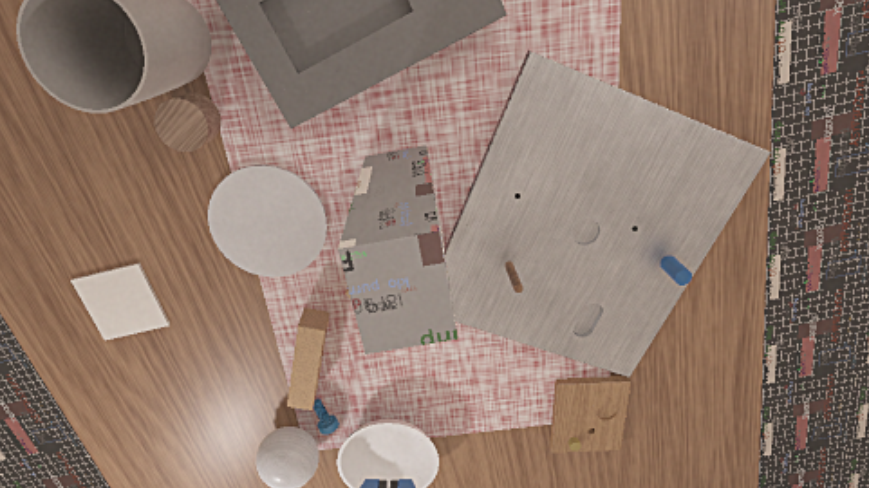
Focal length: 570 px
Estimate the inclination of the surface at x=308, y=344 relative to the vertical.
roughly 90°

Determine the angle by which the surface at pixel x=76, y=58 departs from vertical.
roughly 1°

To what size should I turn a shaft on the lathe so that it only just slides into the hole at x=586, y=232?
roughly 22 mm

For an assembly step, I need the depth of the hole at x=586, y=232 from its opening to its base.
roughly 4 mm

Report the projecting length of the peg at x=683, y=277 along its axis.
roughly 29 mm

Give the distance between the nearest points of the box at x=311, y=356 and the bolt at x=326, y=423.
roughly 7 mm

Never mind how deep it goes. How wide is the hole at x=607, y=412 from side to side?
roughly 19 mm

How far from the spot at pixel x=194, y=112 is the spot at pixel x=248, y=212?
roughly 86 mm

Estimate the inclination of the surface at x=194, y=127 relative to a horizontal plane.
roughly 0°

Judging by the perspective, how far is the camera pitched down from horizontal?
roughly 69°

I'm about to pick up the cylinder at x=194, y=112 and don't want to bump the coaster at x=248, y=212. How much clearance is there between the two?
roughly 27 mm

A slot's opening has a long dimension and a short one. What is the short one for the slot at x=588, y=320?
roughly 18 mm

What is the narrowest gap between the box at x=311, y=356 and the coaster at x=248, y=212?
roughly 33 mm

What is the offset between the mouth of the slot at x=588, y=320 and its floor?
roughly 5 mm

